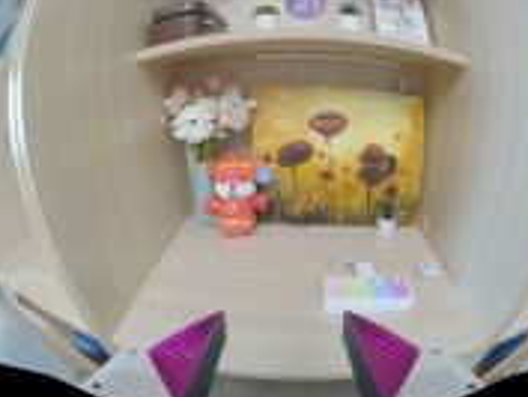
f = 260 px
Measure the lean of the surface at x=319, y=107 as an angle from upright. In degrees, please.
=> Roughly 12 deg.
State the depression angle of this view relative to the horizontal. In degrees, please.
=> Roughly 25 deg.
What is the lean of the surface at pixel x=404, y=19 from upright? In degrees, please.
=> Roughly 17 deg.
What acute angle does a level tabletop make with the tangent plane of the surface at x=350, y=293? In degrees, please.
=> Roughly 2 deg.
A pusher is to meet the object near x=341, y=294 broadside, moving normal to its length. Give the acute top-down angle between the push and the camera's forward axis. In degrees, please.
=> Roughly 10 deg.
